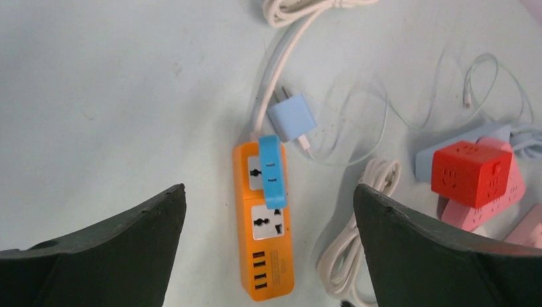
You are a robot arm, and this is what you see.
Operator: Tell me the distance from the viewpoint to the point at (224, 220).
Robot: 0.304 m.
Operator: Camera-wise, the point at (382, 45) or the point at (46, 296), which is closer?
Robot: The point at (46, 296).
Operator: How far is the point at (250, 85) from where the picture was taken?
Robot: 0.323 m.
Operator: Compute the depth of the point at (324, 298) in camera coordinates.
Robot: 0.340 m.
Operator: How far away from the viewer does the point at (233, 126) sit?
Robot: 0.313 m.
